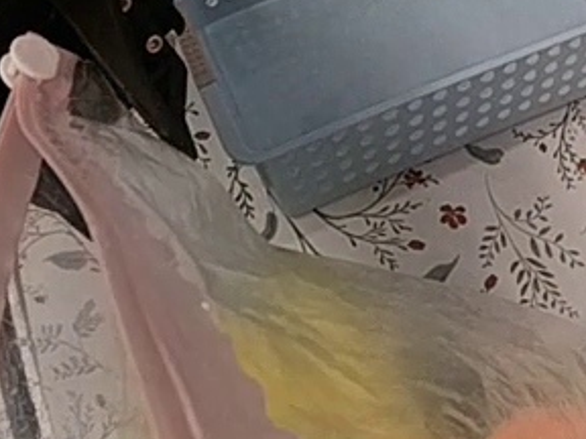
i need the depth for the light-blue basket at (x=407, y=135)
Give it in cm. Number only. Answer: 39
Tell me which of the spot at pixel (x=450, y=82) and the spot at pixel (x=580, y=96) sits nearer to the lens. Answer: spot at pixel (x=450, y=82)
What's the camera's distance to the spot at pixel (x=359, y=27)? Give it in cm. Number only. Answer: 49
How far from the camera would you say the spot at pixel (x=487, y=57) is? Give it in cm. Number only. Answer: 46
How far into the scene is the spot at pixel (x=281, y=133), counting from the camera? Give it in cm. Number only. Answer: 46
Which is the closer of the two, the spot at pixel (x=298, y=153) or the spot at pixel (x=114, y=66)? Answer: spot at pixel (x=114, y=66)
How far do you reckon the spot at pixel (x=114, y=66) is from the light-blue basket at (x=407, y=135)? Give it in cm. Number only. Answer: 23
